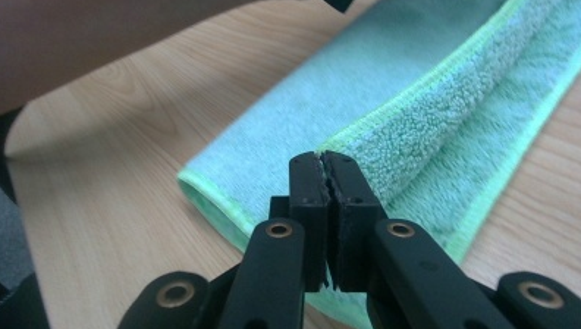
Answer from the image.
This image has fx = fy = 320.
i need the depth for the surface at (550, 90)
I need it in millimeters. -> Approximately 153 millimeters.
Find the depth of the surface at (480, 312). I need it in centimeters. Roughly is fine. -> 5 centimeters or so.
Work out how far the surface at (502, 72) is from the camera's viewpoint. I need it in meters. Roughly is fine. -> Looks like 0.16 meters.
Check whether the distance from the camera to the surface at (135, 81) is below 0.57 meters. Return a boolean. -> True
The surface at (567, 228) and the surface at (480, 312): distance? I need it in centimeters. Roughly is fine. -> It's about 10 centimeters.
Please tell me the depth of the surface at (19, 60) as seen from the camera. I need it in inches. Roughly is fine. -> Close to 6 inches.
